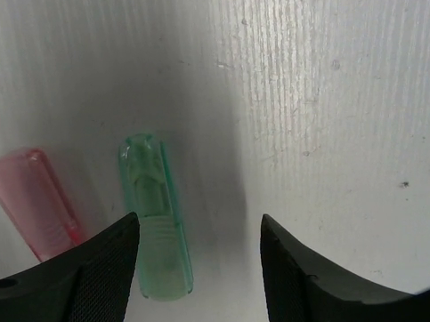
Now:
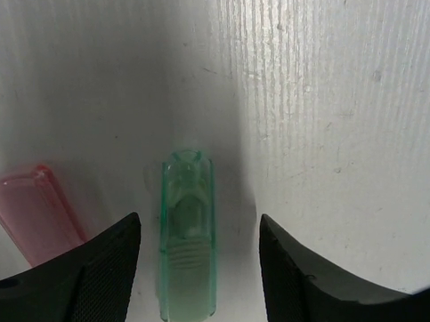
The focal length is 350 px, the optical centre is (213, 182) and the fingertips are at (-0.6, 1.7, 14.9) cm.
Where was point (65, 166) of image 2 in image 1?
[56, 151]
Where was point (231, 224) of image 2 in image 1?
[209, 206]
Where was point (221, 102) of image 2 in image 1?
[194, 90]
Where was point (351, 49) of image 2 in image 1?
[310, 40]
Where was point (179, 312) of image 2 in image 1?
[158, 288]
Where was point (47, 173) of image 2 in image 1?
[40, 155]
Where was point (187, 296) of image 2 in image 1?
[163, 272]
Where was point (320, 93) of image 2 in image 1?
[284, 81]
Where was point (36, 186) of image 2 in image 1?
[31, 168]
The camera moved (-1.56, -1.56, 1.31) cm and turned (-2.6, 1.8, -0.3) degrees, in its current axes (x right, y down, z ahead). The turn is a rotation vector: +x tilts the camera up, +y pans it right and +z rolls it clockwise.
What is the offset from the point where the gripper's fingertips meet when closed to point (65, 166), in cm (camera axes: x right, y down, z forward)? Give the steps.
Same point in image 1: (56, 151)
Lens distortion: small
With the camera's turn undone = (56, 151) rotated by (2.6, -1.8, 0.3) degrees = (42, 133)
Disparity in y = 133 − 166 = -33 px
Pixels from centre = 133 − 182 = -49 px
Depth = (focal length × move down − pixels from centre × move ahead) / disparity = (350 × (-1.56) − (-49) × 1.31) / (-33) = (-546 − (-64.19)) / (-33) = -481.81 / (-33) = 14.6 cm
Right of the camera = (x − centre x) × depth / focal length = (65 − 213) × 14.6 / 350 = -6.2 cm
Down from the camera = (y − centre y) × depth / focal length = (166 − 182) × 14.6 / 350 = -0.7 cm
From the fingertips = (right, down, depth) − fingertips = (-6.2, -0.7, 14.6) − (-0.6, 1.7, 14.9) = (-5.6, -2.4, -0.3) cm
Between the fingers? no
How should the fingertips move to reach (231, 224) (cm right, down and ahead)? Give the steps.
Same point in image 1: (209, 206)
Lens distortion: small
With the camera's turn undone = (209, 206) rotated by (2.6, -1.8, 0.3) degrees = (198, 190)
Disparity in y = 190 − 224 = -34 px
Pixels from centre = 190 − 182 = 8 px
Depth = (focal length × move down − pixels from centre × move ahead) / disparity = (350 × (-1.56) − 8 × 1.31) / (-34) = (-546 − 10.48) / (-34) = -556.48 / (-34) = 16.4 cm
Right of the camera = (x − centre x) × depth / focal length = (231 − 213) × 16.4 / 350 = 0.8 cm
Down from the camera = (y − centre y) × depth / focal length = (224 − 182) × 16.4 / 350 = 2.0 cm
From the fingertips = (right, down, depth) − fingertips = (0.8, 2.0, 16.4) − (-0.6, 1.7, 14.9) = (1.4, 0.3, 1.5) cm
Between the fingers? maybe
